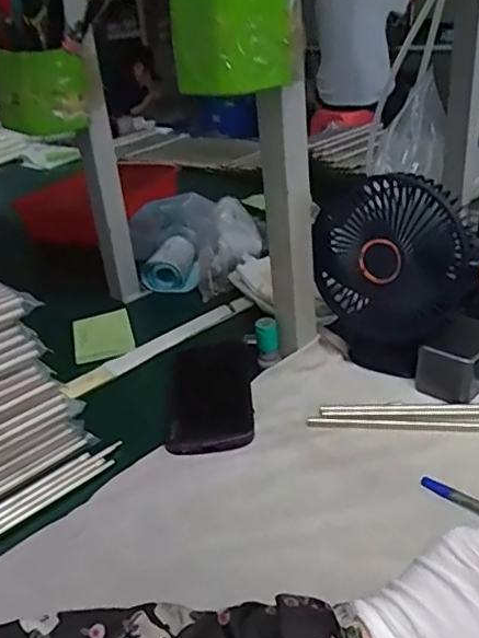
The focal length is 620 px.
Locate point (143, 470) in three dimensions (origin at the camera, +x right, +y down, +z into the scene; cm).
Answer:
(-8.1, 12.7, 52.0)

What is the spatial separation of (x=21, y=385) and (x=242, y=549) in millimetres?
217

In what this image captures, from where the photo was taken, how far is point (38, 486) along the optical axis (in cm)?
51.5

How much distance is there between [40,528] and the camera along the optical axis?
18.78 inches

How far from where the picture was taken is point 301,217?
0.57 metres

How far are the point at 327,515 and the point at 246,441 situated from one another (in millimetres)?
105

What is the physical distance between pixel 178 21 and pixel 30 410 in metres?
0.32

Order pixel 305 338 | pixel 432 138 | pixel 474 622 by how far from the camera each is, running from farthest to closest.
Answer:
pixel 432 138, pixel 305 338, pixel 474 622

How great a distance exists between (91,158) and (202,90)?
0.32 m

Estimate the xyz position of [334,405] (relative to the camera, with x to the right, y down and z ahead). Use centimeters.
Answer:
(8.9, 8.1, 57.5)

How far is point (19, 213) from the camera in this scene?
3.878 ft

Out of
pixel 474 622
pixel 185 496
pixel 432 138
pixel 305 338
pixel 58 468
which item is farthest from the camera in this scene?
pixel 432 138

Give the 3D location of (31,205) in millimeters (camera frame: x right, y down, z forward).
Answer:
(-382, -209, 1159)

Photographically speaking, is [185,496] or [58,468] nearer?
[185,496]

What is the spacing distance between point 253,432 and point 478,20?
1.752 ft

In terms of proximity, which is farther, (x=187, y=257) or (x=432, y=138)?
(x=187, y=257)

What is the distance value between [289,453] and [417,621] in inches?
9.98

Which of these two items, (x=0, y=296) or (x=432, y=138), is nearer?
(x=0, y=296)

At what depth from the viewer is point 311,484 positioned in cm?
49.1

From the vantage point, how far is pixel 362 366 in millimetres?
641

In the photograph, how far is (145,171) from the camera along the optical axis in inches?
46.78

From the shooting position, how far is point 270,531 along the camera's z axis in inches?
18.03

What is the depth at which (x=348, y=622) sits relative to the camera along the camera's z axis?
0.913ft
